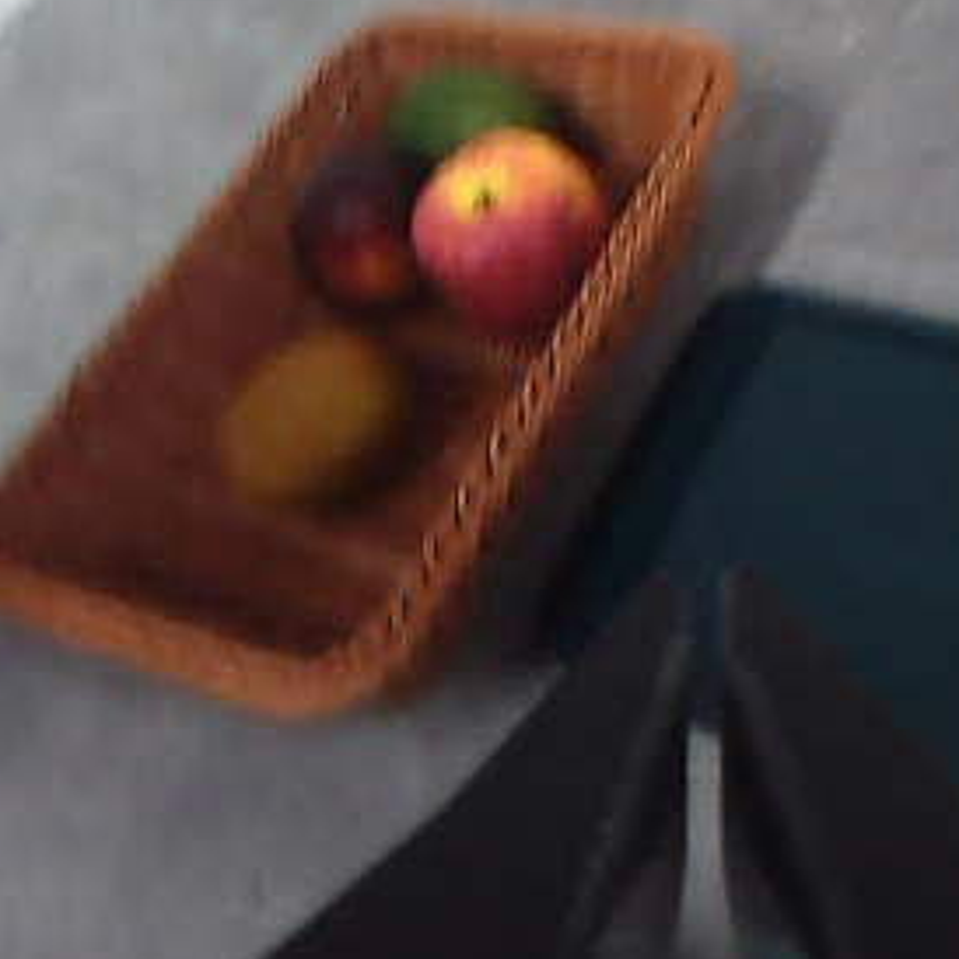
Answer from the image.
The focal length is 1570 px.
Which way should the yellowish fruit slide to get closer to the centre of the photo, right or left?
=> right
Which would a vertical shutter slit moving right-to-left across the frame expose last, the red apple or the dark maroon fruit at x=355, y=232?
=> the dark maroon fruit
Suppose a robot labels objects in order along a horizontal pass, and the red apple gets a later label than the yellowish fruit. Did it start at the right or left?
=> left
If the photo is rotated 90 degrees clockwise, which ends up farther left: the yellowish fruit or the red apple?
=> the yellowish fruit
